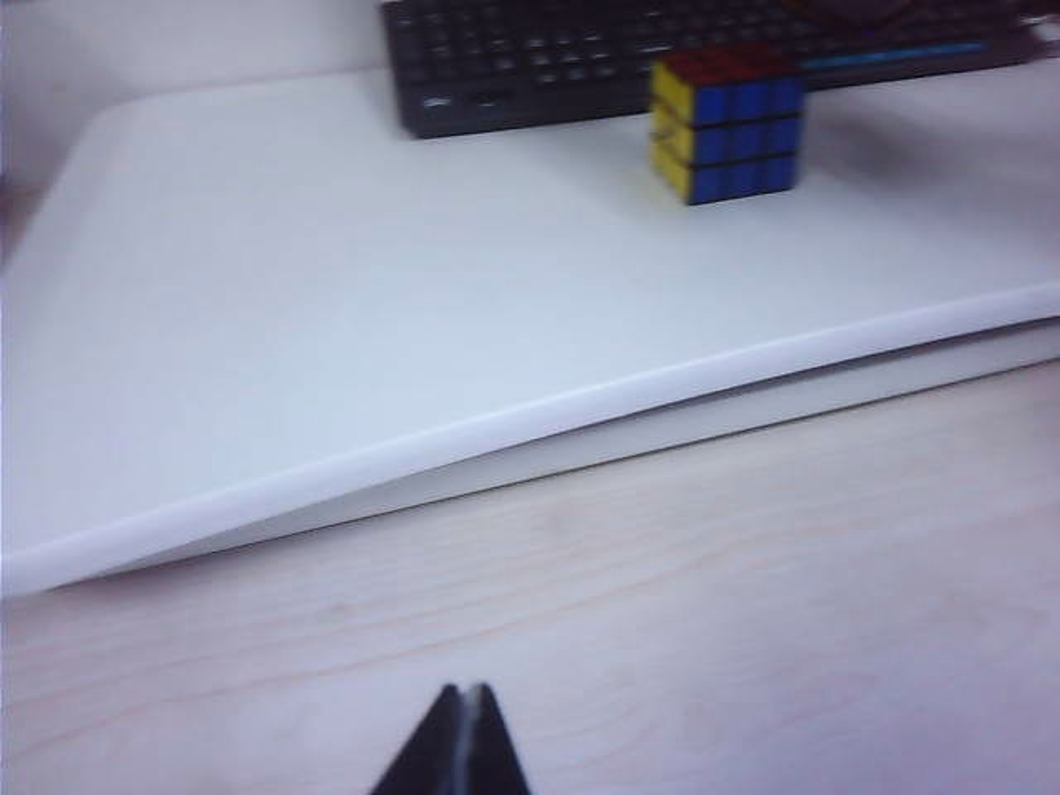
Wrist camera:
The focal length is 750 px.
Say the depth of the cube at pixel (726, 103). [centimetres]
Around 33.2 centimetres.
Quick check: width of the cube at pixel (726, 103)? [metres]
I'd estimate 0.069 metres.
